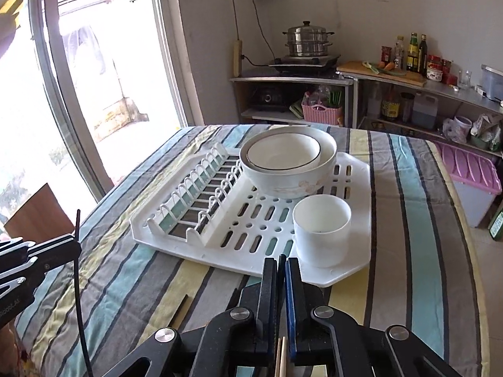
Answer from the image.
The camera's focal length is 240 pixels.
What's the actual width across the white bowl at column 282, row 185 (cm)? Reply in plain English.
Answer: Close to 14.0 centimeters.
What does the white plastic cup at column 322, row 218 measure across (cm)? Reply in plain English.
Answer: 6.0 centimeters, roughly.
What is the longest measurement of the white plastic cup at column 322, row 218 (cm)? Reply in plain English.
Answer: I'd say 8.9 centimeters.
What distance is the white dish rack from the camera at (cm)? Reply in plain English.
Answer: 34.0 centimeters or so.
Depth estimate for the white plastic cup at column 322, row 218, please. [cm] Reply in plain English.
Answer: 29.5 centimeters or so.
